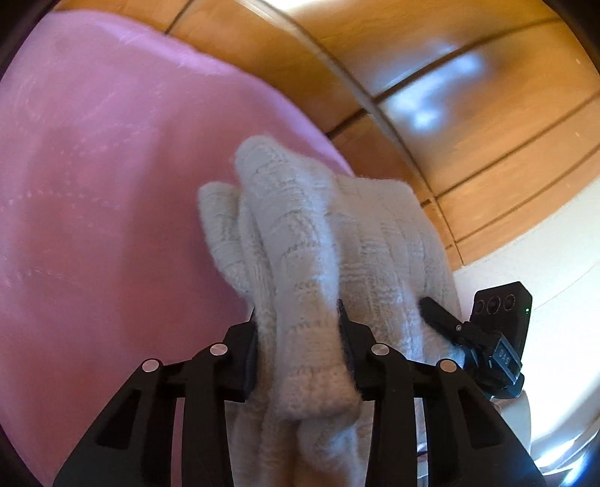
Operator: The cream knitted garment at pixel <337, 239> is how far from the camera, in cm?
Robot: Close to 12.6 cm.
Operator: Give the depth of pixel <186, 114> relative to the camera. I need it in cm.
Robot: Around 18.5 cm.
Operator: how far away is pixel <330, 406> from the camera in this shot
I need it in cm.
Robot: The depth is 7.2 cm.
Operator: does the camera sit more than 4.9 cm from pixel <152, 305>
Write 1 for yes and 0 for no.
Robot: 1
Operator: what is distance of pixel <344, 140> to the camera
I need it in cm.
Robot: It's about 47.7 cm away.
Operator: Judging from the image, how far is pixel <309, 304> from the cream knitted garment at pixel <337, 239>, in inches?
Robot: It's about 1.8 in.
